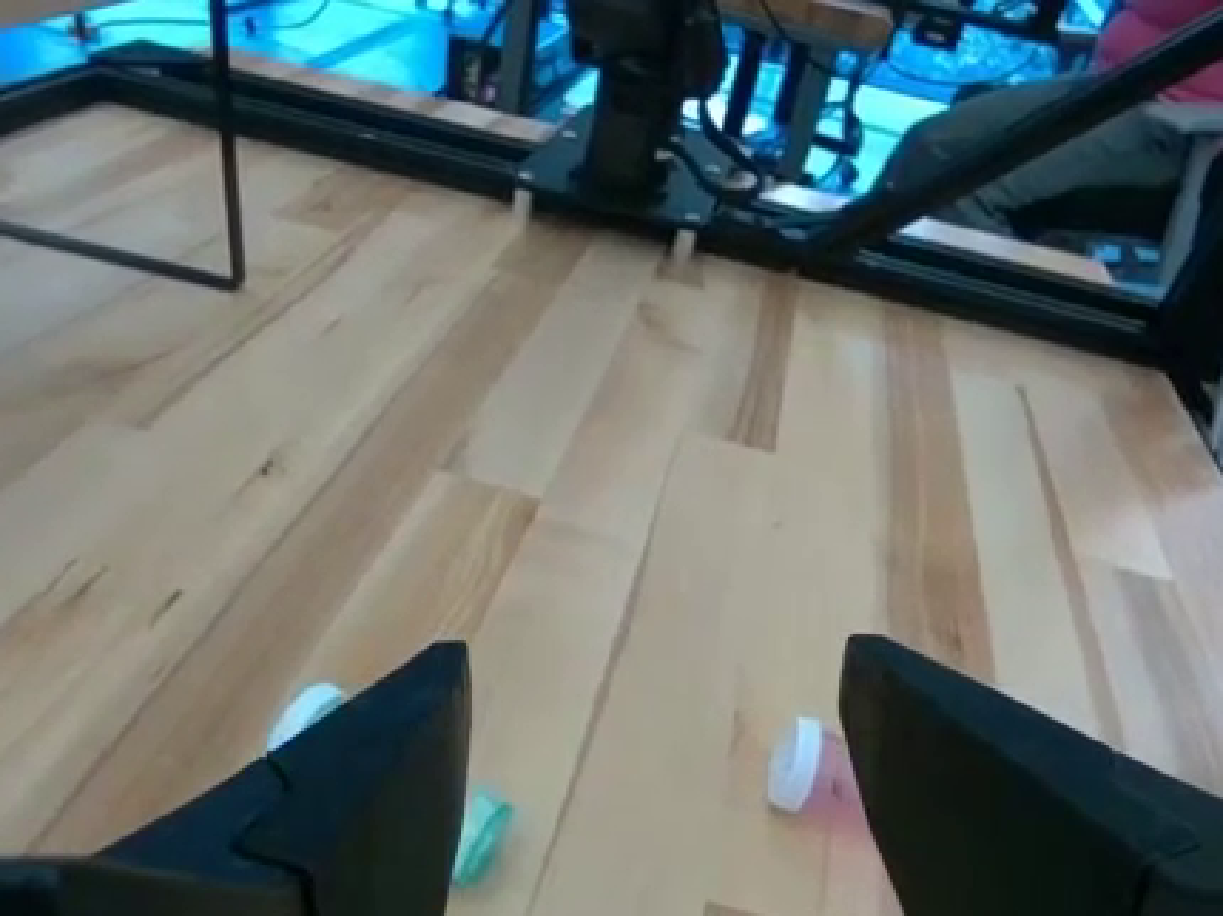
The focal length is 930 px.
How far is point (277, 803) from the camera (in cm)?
6.6
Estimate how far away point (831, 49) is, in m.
1.663
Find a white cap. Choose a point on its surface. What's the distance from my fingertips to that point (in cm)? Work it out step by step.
Where the fingertips would meet: at (658, 682), depth ≈ 11.0 cm
White cap: at (794, 766), depth ≈ 25.7 cm
Forward = object depth - fingertip depth = 25.7 - 11.0 = 14.7 cm
Right of the fingertips ≈ 5.2 cm
Down from the fingertips ≈ 4.9 cm
Distance = √(forward² + right² + down²) = √(14.7² + 5.2² + 4.9²) = 16.3 cm
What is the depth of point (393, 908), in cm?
7.6
